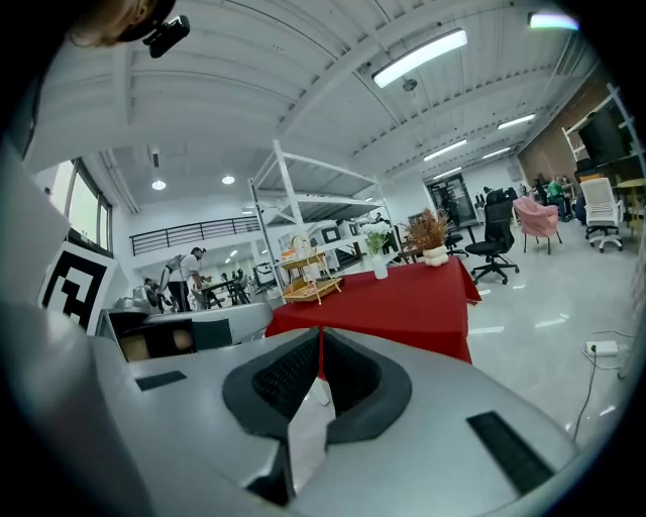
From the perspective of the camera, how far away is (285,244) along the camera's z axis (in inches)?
220.55

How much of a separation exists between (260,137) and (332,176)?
1275mm

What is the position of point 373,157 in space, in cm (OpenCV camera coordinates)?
(120.5, -240.3, 325.9)

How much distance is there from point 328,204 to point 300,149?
1.425m

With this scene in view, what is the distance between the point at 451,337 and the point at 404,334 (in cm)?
9.5

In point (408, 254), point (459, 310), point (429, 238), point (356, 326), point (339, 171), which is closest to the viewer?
point (459, 310)

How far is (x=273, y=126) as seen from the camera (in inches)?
66.81

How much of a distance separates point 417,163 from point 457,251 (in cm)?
284.3

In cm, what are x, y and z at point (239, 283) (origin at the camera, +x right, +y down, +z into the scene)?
(-163.7, 54.1, 269.6)

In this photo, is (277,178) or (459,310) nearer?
(459,310)

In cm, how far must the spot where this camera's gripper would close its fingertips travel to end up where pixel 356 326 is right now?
30.5

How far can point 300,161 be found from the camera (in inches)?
48.15

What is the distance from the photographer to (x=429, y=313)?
0.969ft

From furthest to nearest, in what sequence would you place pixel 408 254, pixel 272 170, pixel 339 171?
1. pixel 408 254
2. pixel 339 171
3. pixel 272 170

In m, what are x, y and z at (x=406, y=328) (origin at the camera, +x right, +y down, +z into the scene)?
(0.171, 0.154, 0.280)

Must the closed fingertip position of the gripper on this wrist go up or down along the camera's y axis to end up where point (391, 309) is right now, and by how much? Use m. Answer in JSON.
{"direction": "down", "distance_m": 0.097}

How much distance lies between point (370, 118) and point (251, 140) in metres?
1.939

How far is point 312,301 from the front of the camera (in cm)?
70.1

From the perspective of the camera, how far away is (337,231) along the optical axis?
1.518 metres

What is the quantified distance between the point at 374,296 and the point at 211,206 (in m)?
6.360

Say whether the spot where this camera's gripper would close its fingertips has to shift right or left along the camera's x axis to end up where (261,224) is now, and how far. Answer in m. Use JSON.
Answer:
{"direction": "left", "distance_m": 0.617}

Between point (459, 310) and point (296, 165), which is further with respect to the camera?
point (296, 165)

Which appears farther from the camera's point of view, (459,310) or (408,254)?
(408,254)

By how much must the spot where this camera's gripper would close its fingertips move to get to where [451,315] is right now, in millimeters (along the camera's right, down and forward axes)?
(271, 72, 144)

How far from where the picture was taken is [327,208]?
5.468ft

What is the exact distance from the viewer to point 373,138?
2.565 m

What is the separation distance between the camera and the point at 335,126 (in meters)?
2.036
